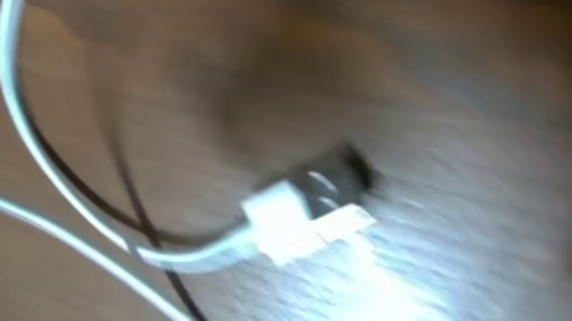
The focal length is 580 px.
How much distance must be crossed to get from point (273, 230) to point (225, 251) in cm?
1.8

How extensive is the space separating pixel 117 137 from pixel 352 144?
0.062 meters

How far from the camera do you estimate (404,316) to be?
0.133m

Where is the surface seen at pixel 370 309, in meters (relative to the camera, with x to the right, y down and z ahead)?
(0.019, 0.035, 0.135)

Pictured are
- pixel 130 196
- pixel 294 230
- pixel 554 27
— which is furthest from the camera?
pixel 130 196

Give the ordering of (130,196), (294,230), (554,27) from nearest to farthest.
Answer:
(554,27), (294,230), (130,196)

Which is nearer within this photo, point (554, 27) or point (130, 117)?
point (554, 27)

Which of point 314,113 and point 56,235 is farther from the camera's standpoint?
point 56,235

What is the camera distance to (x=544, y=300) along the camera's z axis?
122 millimetres

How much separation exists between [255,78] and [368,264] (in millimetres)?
49

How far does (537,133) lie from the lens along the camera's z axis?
0.115 m

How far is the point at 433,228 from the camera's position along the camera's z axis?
0.126 meters

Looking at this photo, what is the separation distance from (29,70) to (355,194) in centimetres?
9.4

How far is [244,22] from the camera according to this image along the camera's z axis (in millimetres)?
130

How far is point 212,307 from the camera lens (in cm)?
15.1

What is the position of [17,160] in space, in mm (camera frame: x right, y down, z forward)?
(-79, 0, 164)

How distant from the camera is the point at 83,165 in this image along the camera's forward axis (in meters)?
0.156

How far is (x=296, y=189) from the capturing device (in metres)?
0.131

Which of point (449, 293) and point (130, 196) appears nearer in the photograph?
point (449, 293)

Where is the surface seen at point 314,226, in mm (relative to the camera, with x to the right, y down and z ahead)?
(6, 15, 131)

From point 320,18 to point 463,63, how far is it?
30mm

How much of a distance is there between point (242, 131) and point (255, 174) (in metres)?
0.011

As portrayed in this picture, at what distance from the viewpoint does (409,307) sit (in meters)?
0.132
